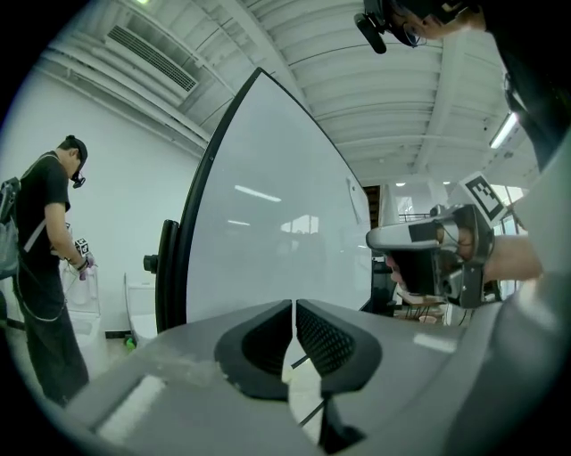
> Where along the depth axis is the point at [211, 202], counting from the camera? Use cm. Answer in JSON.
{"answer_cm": 18.3}
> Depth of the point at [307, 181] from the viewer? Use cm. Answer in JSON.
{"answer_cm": 38.4}
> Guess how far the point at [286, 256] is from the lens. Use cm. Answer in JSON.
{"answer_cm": 29.2}
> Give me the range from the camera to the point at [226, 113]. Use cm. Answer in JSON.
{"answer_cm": 20.0}
